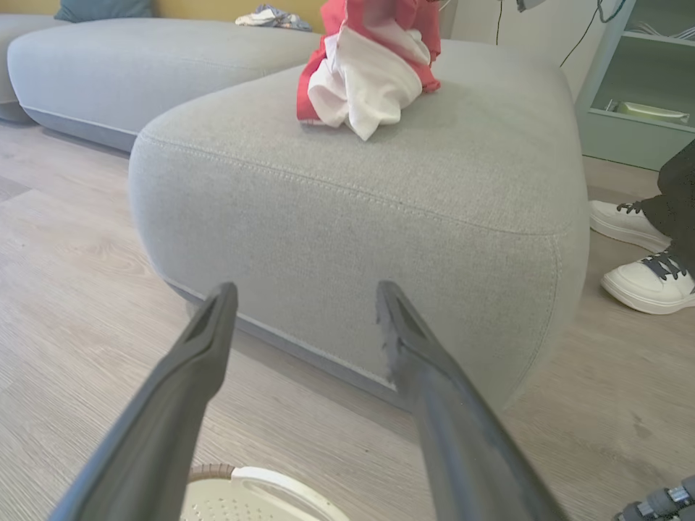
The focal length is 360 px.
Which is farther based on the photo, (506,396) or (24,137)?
(24,137)

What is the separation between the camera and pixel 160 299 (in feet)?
2.141

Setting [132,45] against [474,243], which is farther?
[132,45]

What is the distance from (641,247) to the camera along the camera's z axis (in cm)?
93.7

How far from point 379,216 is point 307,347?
8.52 inches

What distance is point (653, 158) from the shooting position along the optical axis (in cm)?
137.5

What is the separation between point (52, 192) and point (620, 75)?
6.415 ft

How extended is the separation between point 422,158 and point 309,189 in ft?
0.370

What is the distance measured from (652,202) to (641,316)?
322mm

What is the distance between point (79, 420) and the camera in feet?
1.524

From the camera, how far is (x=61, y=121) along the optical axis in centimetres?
111.6

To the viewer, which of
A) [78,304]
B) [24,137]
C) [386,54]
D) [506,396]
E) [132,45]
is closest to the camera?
[386,54]

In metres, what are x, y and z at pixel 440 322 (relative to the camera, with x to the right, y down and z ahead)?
(0.085, 0.057, 0.339)

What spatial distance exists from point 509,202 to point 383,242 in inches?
4.48

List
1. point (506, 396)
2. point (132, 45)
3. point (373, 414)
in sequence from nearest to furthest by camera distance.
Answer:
point (506, 396)
point (373, 414)
point (132, 45)

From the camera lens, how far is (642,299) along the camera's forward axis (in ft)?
2.408

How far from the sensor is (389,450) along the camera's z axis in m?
0.484

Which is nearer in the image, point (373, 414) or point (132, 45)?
point (373, 414)

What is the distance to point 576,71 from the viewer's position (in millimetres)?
1424

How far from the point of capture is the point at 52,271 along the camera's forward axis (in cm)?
68.0

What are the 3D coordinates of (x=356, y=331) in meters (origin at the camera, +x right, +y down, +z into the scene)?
(0.009, 0.078, 0.395)

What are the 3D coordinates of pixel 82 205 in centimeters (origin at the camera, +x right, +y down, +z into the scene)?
(-70.8, -14.8, 88.0)

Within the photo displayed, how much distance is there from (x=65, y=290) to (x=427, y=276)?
2.309 feet
